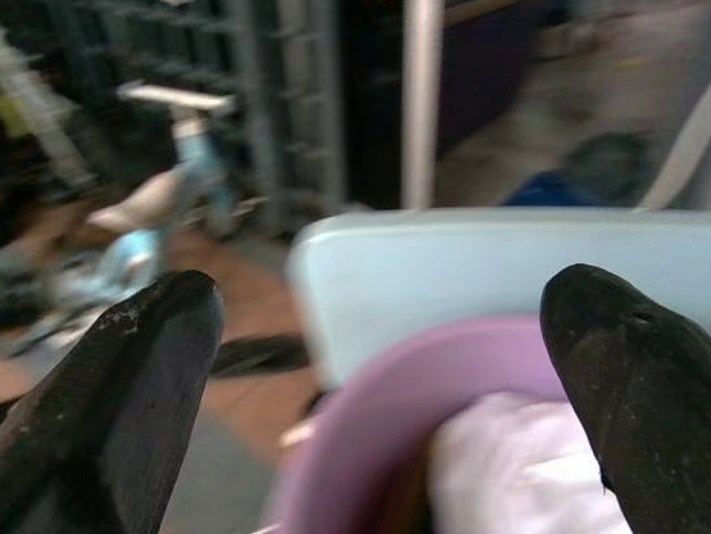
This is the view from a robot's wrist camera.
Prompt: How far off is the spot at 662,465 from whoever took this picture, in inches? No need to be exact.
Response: approximately 3in

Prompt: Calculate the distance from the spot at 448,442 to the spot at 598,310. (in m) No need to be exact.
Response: approximately 0.37m

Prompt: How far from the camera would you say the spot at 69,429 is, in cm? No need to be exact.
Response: approximately 6cm

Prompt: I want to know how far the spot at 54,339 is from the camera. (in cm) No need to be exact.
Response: approximately 122cm

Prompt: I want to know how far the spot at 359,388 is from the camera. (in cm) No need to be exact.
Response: approximately 38cm

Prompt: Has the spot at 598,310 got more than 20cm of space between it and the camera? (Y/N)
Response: N

